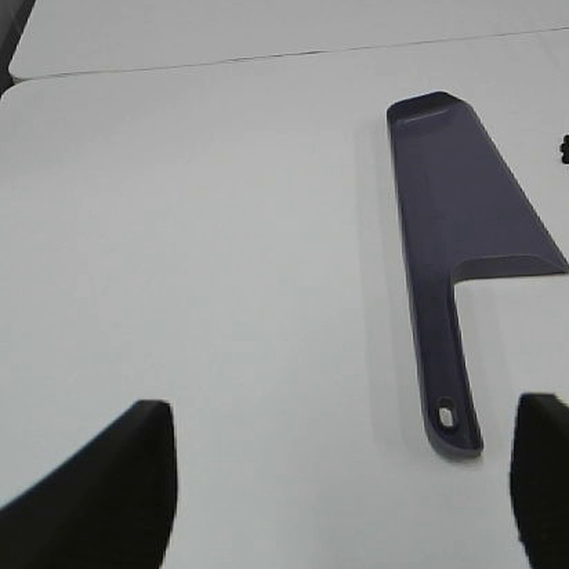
<question>what's the side-to-side gap from the fingers to the dustpan
In millimeters, please. Answer in a sentence.</question>
<answer>The horizontal offset in the image from the tool tip to the dustpan is 88 mm right.</answer>
<question>Along the approach axis only, how far from the fingertips to the dustpan? In millimeters, please. Answer in a sentence.</question>
<answer>In the gripper's forward direction, the gap from the tips to the dustpan measures 313 mm.</answer>
